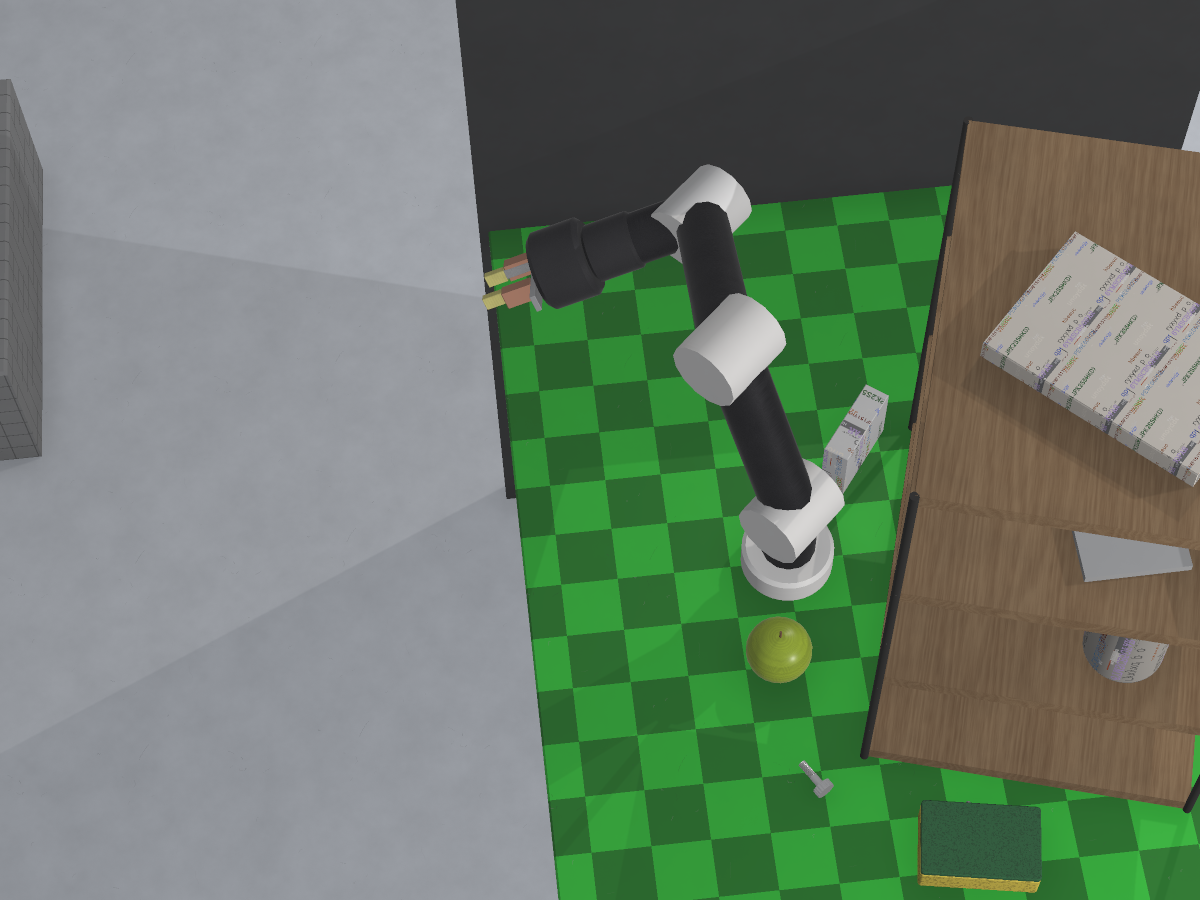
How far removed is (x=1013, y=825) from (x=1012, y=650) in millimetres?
188

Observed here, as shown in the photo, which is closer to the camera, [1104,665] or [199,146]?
[1104,665]

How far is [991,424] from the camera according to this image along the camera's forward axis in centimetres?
200.6

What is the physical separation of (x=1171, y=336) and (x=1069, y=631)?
14.75 inches

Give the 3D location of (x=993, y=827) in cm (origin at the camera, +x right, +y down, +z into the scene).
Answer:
(37.2, 35.7, 235.7)

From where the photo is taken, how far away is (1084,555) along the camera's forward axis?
6.984 feet

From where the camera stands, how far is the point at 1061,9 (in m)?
2.521

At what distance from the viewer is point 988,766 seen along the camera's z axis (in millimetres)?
2409

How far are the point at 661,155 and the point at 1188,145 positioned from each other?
118.3 centimetres

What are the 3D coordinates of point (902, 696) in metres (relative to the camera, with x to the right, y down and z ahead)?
(0.297, 0.242, 2.447)

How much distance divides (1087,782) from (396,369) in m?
1.309

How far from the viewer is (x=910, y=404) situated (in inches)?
103.56

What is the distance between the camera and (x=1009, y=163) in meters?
2.134

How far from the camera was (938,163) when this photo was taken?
2.730m

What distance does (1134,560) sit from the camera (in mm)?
2126

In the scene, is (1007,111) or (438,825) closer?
(1007,111)

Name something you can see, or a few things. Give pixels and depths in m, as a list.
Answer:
- bolt [819, 784]: 2.400 m
- sponge [979, 846]: 2.348 m

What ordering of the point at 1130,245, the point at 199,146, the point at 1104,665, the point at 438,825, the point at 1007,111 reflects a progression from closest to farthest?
1. the point at 1130,245
2. the point at 1104,665
3. the point at 1007,111
4. the point at 438,825
5. the point at 199,146
